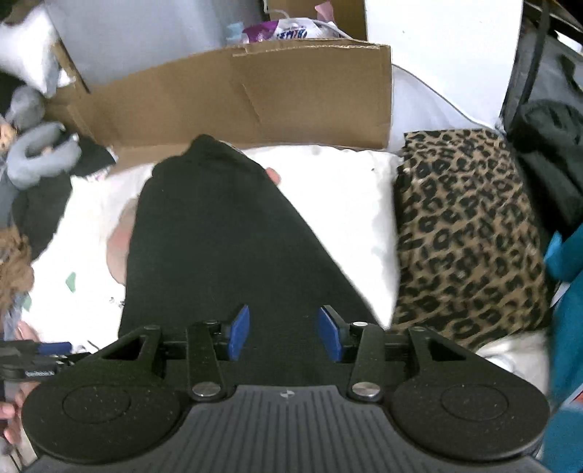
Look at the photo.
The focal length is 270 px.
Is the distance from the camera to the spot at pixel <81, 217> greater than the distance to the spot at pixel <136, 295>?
Yes

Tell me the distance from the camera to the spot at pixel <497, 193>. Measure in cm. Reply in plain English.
Close to 27.0 cm.

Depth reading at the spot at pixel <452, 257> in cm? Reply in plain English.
Roughly 25.4 cm.

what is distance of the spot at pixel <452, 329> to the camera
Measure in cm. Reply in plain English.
24.8 cm.

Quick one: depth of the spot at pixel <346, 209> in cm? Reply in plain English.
It's 38.4 cm away.

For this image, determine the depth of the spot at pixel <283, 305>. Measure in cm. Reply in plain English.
Close to 31.9 cm.

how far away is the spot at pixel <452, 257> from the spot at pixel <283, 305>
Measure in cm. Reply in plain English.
About 20.2 cm, straight-line.

